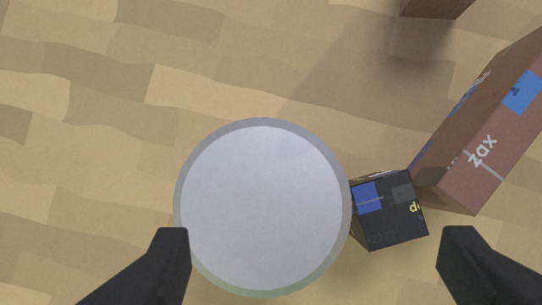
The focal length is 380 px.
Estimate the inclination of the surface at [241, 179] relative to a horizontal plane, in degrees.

0

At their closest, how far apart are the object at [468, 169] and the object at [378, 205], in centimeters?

0.9

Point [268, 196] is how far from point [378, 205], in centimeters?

7.2

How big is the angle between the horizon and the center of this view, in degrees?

85

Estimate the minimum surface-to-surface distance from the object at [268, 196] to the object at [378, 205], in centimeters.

0.7

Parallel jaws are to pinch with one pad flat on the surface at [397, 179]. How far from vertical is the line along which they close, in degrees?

1

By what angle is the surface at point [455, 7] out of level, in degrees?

90

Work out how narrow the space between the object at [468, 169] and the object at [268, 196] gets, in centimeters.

4.6

